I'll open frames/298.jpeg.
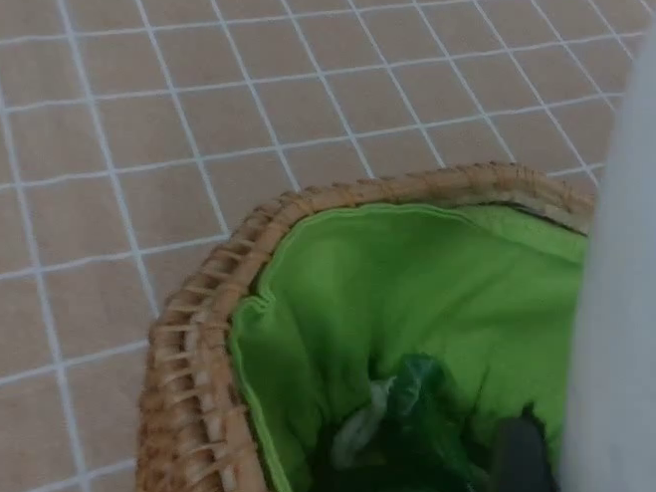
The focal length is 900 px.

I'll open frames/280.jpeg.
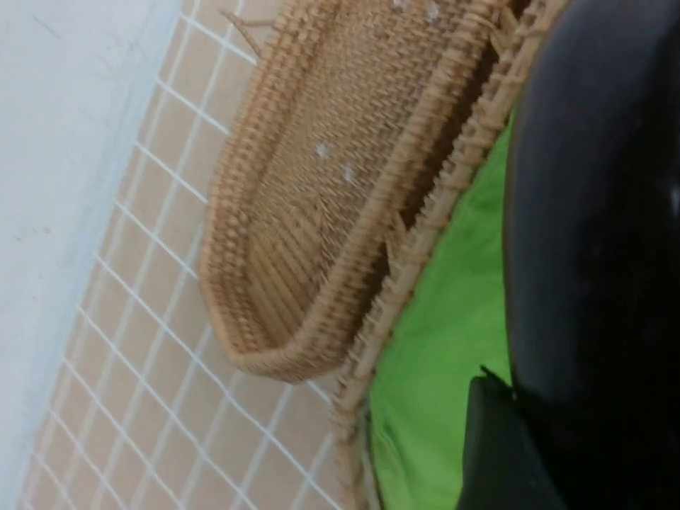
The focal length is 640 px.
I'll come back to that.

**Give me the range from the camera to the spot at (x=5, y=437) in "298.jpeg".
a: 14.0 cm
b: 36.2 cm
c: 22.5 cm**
b: 36.2 cm

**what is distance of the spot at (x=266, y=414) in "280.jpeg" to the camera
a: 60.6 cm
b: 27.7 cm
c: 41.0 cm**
c: 41.0 cm

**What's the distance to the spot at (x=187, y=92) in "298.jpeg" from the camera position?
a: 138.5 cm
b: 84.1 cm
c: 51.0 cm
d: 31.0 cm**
c: 51.0 cm

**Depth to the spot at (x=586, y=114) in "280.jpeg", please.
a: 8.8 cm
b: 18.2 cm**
a: 8.8 cm

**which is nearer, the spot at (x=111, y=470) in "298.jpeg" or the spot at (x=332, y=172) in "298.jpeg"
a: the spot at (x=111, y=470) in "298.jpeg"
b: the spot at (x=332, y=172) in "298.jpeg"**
a: the spot at (x=111, y=470) in "298.jpeg"

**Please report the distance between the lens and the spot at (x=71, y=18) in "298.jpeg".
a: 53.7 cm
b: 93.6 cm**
a: 53.7 cm

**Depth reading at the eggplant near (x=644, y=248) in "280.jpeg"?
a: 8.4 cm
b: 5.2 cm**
a: 8.4 cm

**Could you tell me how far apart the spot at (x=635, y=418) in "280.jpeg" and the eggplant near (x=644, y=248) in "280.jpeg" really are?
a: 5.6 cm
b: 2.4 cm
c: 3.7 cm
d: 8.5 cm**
b: 2.4 cm

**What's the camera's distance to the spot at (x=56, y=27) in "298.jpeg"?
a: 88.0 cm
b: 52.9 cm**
b: 52.9 cm

